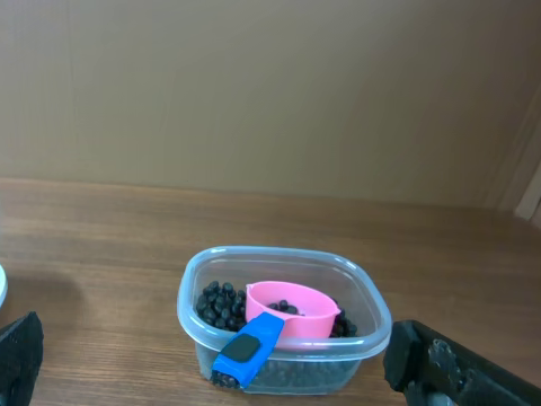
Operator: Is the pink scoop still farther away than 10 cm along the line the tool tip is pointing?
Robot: Yes.
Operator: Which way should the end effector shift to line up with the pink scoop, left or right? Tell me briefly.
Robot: Easy: right.
